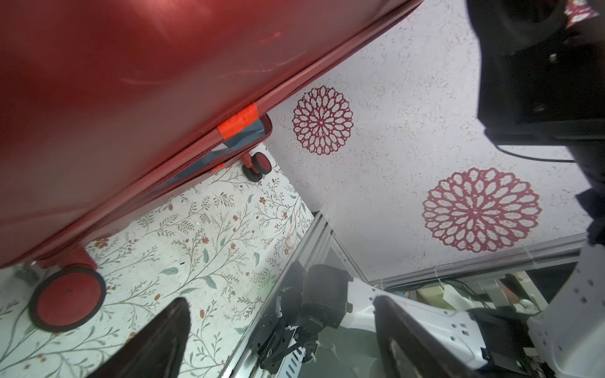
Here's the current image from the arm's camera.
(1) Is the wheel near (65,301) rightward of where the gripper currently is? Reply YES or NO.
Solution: NO
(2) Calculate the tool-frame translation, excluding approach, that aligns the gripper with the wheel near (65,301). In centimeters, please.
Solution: 23.1 cm left / 11.0 cm down
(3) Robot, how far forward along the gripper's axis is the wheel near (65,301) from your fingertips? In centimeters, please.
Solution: Approx. 8.3 cm
